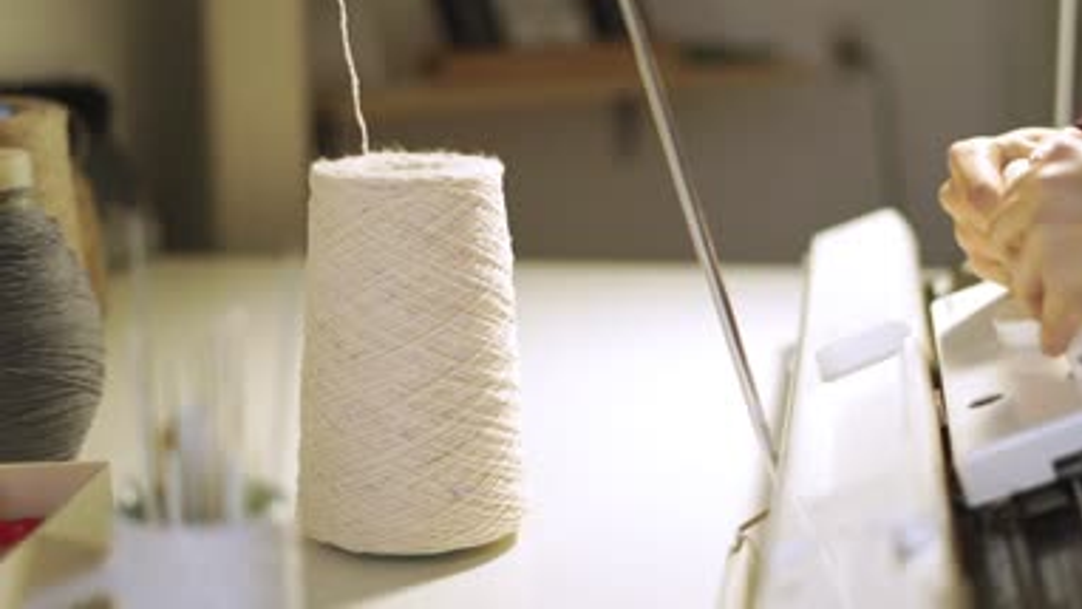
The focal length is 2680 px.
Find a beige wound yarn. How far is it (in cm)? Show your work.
Pixel: (409, 358)
Edges: (409, 154), (412, 553)
Apparent span = √((412 - 409)² + (553 - 154)²) = 399 px
Actual span ≈ 17.5 cm
Depth = focal length × actual span / apparent span = 2680 × 17.5 / 399 = 117.5 cm
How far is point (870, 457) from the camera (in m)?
1.135
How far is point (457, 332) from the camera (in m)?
1.173
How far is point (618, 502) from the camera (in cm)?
130.2
